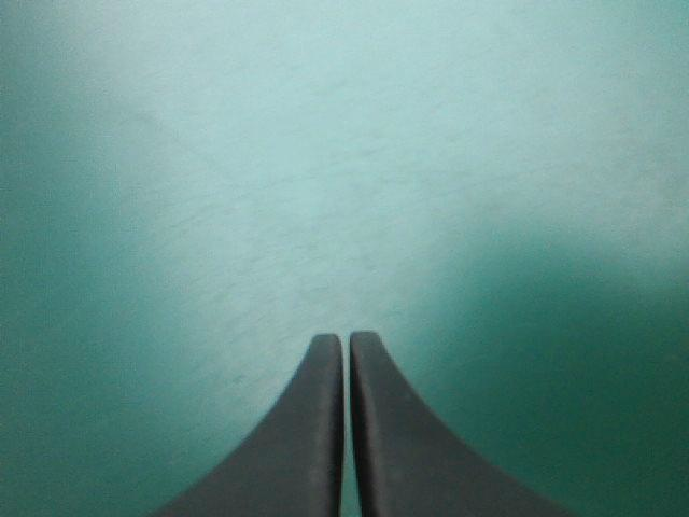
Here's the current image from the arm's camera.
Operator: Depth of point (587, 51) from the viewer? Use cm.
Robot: 37.8
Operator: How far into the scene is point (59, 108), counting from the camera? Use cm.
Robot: 31.7
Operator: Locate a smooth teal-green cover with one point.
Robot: (160, 162)
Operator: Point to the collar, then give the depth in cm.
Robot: Not in this picture
